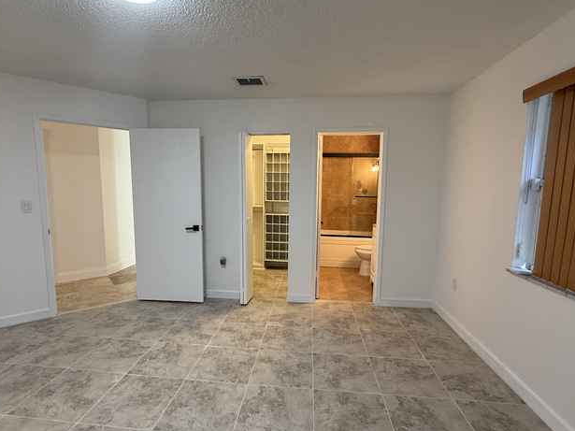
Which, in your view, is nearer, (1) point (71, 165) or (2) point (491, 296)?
(2) point (491, 296)

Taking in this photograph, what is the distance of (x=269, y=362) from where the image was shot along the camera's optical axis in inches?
91.2

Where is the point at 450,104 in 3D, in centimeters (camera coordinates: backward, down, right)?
(-320, -116, 170)

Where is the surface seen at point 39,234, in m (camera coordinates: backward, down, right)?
(-2.95, 0.19, -2.50)

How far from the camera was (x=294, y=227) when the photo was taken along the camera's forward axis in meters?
3.52

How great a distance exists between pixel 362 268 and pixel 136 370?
3.56 meters

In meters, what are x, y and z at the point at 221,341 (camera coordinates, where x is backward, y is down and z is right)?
(-2.62, 1.13, -0.59)

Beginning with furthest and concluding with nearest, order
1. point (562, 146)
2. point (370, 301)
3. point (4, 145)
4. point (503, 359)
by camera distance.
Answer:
point (370, 301) → point (4, 145) → point (503, 359) → point (562, 146)

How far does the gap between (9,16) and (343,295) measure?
386 centimetres

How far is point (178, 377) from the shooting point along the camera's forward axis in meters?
2.11

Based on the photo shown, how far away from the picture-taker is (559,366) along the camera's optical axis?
1.71 metres

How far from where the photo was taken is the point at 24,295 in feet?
9.53

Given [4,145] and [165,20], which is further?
[4,145]

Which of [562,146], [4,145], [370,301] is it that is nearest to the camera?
[562,146]

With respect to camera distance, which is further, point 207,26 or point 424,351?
point 424,351

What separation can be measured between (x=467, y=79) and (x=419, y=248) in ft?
5.69

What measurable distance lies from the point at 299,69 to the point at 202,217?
195 cm

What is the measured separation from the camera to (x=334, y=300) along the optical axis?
3673mm

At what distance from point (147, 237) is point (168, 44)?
2.13 m

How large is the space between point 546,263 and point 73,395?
10.3 feet

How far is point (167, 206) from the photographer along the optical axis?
134 inches

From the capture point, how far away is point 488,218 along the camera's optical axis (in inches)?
96.5

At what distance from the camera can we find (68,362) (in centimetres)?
226
